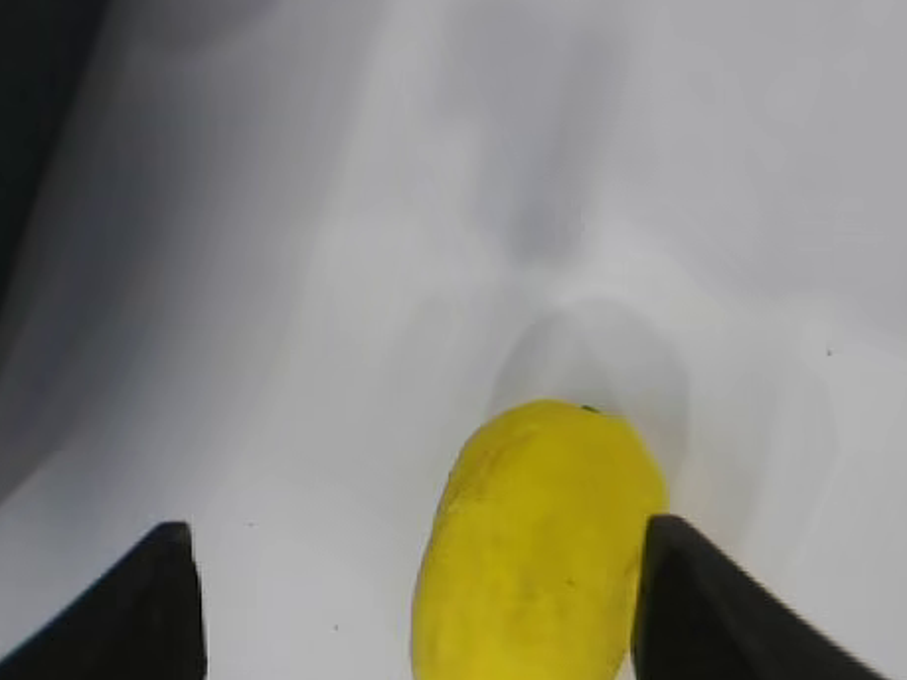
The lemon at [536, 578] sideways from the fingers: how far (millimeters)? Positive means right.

23

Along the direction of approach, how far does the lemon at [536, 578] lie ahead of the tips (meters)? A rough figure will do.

0.04

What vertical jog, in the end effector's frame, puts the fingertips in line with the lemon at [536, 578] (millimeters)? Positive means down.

29

